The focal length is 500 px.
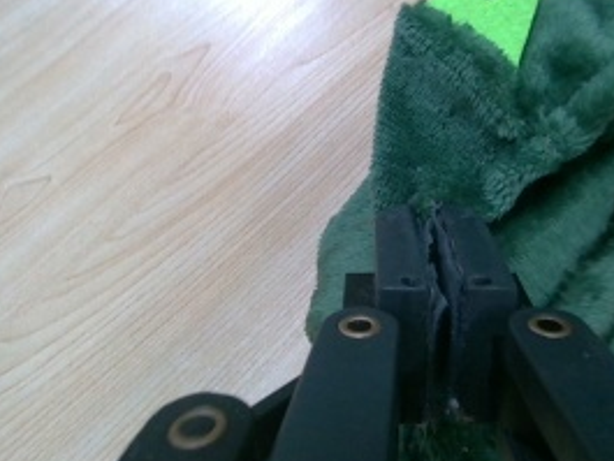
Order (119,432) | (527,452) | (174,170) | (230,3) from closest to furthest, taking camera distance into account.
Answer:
1. (527,452)
2. (119,432)
3. (174,170)
4. (230,3)

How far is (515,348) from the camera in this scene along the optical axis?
2.61 inches

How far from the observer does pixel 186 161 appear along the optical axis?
233 millimetres

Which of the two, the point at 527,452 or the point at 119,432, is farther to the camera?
the point at 119,432

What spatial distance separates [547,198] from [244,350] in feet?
0.398

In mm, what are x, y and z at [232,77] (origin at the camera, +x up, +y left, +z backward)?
(75, 35, -250)

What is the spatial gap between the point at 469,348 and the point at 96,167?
20.9 cm

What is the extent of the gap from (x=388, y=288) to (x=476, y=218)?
29mm

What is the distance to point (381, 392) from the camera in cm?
5.9

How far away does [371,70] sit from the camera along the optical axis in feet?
0.771

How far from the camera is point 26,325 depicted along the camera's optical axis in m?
0.212

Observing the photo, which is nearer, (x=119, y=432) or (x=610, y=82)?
(x=610, y=82)

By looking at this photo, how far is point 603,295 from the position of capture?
0.108 meters

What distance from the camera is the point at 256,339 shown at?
0.189m

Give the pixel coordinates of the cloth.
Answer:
(598, 137)

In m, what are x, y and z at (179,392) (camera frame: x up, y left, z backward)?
(-0.057, 0.044, -0.187)

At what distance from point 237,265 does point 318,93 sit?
0.294ft

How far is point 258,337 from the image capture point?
0.622 ft
